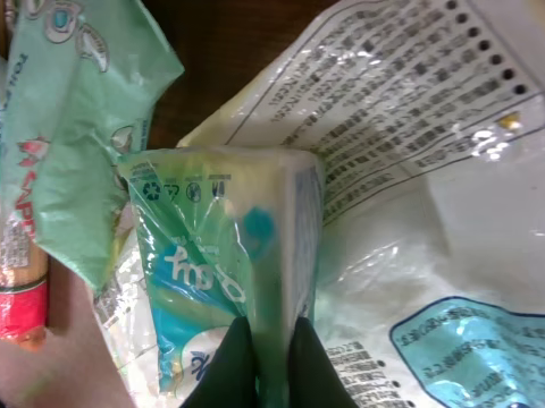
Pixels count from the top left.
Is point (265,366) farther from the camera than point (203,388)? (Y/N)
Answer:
Y
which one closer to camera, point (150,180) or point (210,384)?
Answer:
point (210,384)
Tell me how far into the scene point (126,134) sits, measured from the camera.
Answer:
12.7 centimetres
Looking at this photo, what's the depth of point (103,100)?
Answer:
11.2 centimetres
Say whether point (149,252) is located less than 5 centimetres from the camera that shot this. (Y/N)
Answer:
N
